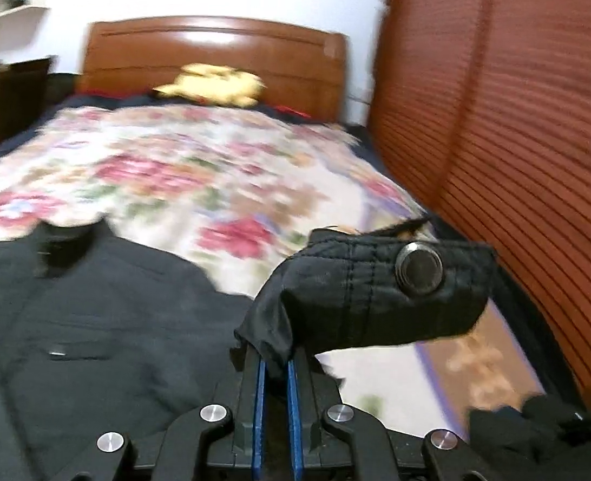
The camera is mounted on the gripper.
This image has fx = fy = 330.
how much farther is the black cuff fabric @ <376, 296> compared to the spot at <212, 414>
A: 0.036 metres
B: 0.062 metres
A

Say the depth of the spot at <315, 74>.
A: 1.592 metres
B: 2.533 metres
A

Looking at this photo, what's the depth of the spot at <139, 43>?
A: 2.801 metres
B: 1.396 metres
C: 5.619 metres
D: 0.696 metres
B

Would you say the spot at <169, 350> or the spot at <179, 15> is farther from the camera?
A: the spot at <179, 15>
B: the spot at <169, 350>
A

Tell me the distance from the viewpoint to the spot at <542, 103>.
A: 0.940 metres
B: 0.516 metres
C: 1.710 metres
B

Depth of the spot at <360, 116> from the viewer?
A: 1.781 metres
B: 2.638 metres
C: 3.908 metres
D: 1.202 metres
A

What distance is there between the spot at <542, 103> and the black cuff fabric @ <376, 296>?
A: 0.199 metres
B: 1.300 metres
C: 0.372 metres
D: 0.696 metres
D

